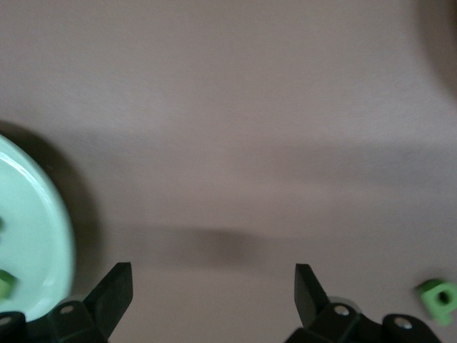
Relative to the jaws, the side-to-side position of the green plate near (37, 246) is 15 cm to the left.
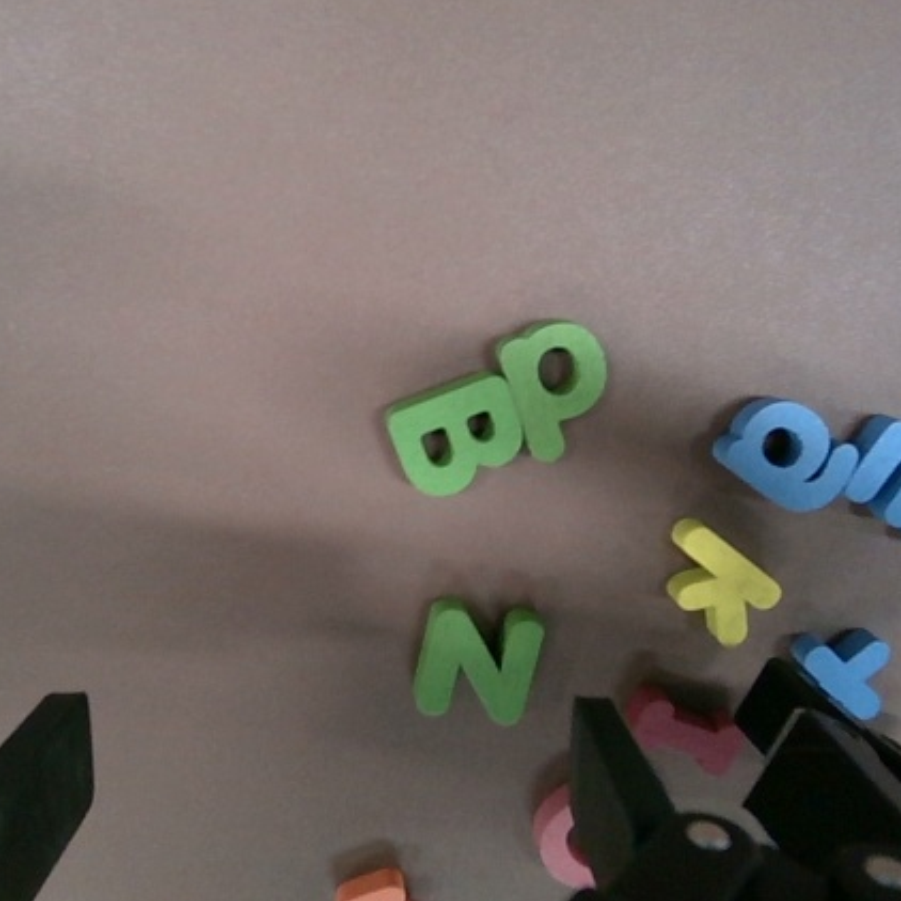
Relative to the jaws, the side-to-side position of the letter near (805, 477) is 12 cm to the right.
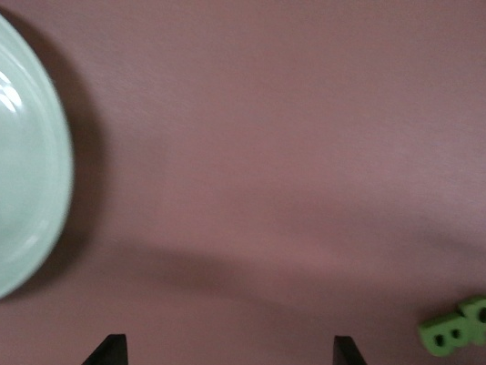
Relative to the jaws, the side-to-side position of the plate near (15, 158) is 14 cm to the left.
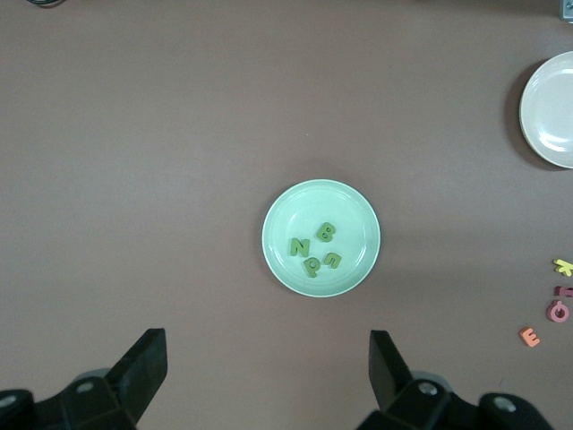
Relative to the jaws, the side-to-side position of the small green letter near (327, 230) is 7 cm to the right.
